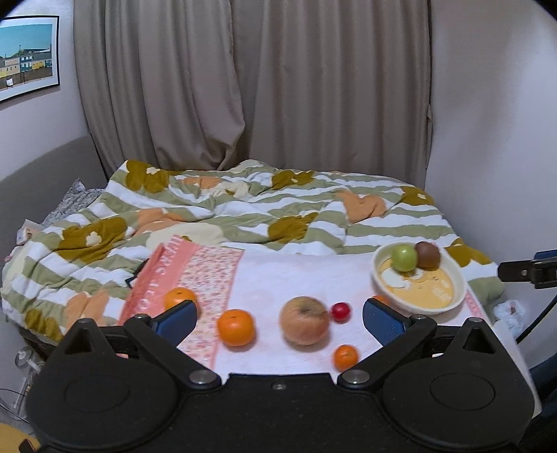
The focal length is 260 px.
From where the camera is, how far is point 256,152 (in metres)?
1.495

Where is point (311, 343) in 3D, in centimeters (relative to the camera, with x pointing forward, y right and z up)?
(34.3, 4.5, -13.9)

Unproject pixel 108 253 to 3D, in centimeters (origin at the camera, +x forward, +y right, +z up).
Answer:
(86.1, -66.7, -3.9)

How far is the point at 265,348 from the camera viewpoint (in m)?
0.361

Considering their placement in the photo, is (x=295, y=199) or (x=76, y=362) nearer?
(x=76, y=362)

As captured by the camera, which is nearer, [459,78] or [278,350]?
[278,350]

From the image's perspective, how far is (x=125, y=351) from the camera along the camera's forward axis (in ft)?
0.283

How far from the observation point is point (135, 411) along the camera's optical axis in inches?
1.68

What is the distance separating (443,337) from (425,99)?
61.85 inches

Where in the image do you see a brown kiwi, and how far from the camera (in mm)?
(428, 255), 463 mm

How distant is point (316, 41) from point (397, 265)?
4.296 ft

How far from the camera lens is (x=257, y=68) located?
3.946 ft

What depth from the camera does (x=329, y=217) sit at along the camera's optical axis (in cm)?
94.1

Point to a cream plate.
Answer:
[456,282]

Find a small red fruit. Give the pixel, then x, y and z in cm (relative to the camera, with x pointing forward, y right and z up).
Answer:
(340, 312), at (38.8, 9.6, -10.7)

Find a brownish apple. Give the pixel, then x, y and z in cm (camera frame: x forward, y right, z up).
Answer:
[305, 321], at (33.1, 3.5, -10.3)

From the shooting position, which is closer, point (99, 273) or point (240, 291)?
point (240, 291)

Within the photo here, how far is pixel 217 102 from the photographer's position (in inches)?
48.04

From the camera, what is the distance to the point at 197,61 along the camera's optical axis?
42.70 inches

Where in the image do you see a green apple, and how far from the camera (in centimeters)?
(404, 258), 45.3 centimeters

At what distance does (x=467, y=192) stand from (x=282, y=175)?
0.954m

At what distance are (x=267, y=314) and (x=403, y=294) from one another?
0.247 metres
